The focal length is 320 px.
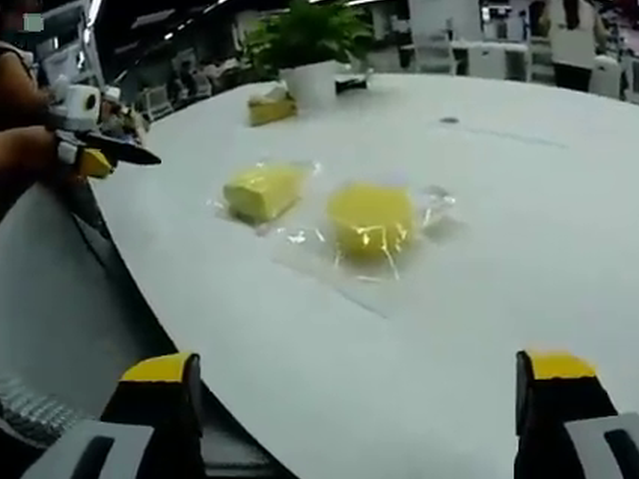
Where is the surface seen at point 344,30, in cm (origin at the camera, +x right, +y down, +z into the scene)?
(5.4, -56.7, 73.4)

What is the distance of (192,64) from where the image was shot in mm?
4698

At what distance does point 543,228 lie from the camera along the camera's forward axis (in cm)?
26.3

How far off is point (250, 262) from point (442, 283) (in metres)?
0.188

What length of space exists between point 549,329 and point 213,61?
19.431 feet

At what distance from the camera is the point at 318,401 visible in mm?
188

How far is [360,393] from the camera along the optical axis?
18.6 centimetres

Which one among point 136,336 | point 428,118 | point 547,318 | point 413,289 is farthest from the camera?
point 428,118

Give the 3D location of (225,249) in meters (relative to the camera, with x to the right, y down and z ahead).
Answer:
(-0.108, 0.012, 0.355)

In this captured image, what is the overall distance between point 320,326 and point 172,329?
14.0 cm

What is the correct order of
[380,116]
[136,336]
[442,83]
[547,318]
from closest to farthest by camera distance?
[547,318], [136,336], [380,116], [442,83]

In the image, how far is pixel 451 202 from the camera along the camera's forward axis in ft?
1.080

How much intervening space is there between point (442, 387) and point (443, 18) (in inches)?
221.08

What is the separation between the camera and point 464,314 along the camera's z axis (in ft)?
0.703

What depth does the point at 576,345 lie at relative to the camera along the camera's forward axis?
0.159 meters

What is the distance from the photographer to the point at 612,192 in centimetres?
27.2

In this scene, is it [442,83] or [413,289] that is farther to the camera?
[442,83]

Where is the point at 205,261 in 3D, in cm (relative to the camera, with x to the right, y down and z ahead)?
(-12.8, 2.6, 34.2)

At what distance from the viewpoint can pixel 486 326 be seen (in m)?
0.200

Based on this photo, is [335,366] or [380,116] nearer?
[335,366]

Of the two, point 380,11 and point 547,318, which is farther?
point 380,11

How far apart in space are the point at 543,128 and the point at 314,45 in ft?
1.972

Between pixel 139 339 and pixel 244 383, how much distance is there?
0.147m
